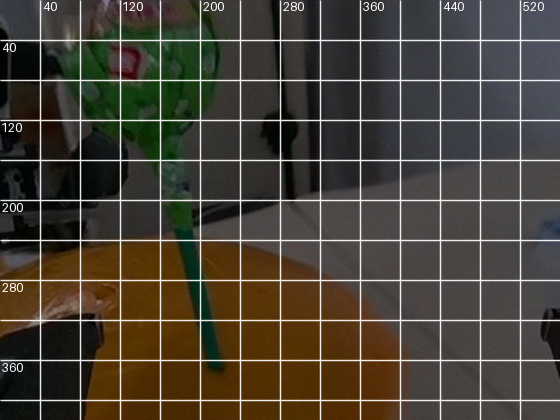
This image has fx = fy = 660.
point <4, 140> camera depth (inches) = 11.9
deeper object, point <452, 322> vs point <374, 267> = point <374, 267>
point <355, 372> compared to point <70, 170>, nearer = point <355, 372>
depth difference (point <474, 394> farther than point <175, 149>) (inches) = 12.0
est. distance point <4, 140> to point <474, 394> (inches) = 13.1
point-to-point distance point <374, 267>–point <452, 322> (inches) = 4.8
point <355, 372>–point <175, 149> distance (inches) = 2.7
